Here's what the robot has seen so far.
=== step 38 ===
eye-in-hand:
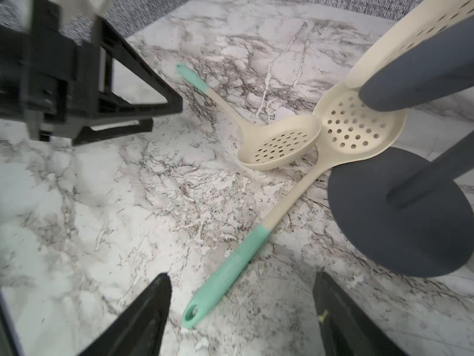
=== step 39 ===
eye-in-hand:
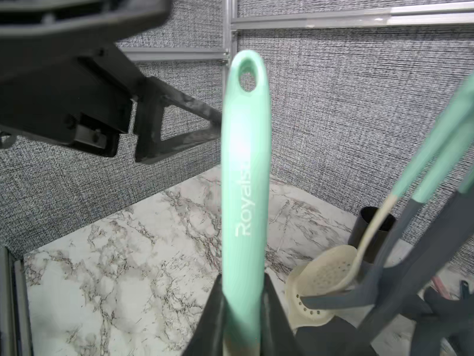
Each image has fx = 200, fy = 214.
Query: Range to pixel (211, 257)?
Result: Around 19.4 inches.
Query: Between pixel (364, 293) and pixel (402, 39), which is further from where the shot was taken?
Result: My answer is pixel (402, 39).
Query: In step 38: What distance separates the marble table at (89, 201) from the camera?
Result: I'd say 10.7 inches.
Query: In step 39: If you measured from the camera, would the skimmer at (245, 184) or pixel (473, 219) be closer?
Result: The nearer one is the skimmer at (245, 184).
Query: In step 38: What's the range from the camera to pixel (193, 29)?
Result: Maybe 18.6 inches.
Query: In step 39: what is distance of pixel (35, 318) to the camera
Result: I'd estimate 15.3 inches.
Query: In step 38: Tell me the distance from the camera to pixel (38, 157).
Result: Depth: 12.8 inches.
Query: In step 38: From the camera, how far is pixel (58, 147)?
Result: The depth is 13.0 inches.
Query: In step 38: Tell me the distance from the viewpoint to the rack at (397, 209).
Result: 8.3 inches, roughly.
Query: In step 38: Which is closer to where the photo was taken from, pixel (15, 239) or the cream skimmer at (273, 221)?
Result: The cream skimmer at (273, 221) is nearer.
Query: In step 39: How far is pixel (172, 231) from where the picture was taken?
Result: It's roughly 22.2 inches from the lens.
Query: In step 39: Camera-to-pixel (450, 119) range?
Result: Roughly 5.0 inches from the viewpoint.
